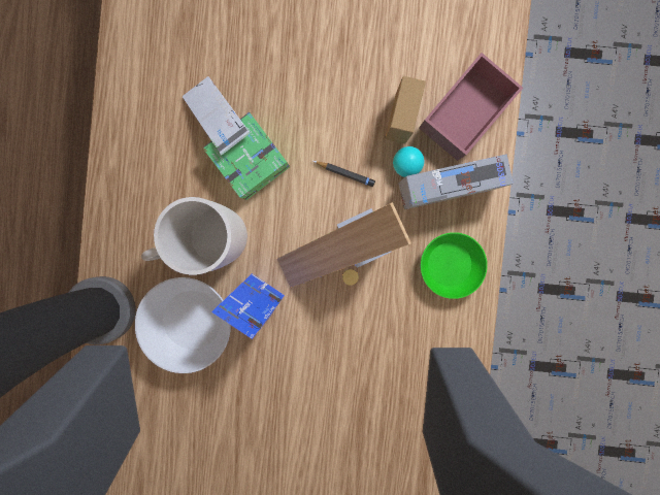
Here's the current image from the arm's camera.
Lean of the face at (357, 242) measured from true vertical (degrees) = 41
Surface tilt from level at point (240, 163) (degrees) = 0
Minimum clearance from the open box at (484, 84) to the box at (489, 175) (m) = 0.012
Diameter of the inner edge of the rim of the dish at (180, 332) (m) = 0.119
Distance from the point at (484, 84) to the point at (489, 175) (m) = 0.146
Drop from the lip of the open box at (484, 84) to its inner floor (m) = 0.039
